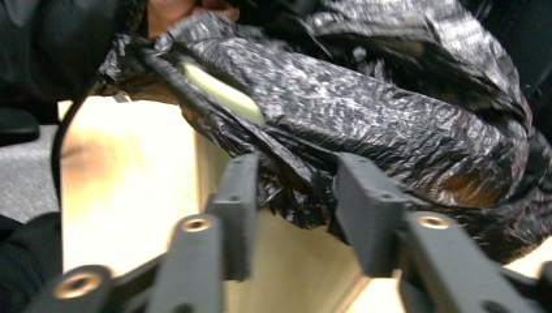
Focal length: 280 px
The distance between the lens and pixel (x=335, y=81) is 157 mm.
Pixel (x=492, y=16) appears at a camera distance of 1699 mm.
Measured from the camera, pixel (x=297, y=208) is 116 mm away.
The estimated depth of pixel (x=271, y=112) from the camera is 124 mm.
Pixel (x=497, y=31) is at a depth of 1647 mm.
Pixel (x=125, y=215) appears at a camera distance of 308 mm.
